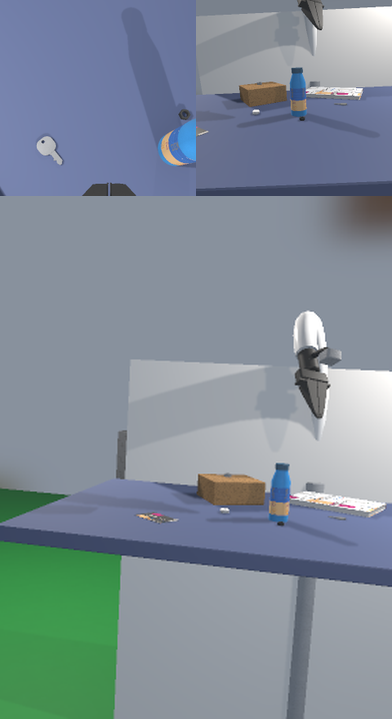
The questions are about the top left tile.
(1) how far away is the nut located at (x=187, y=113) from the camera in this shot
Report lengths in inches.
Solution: 14.8
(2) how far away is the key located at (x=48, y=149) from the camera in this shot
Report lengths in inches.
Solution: 13.8
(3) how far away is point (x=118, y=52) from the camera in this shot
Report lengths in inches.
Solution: 15.7
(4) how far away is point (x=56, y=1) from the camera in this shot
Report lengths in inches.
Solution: 16.4
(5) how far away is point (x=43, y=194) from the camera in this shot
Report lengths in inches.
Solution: 13.3
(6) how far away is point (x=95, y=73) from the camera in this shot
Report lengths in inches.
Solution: 15.3
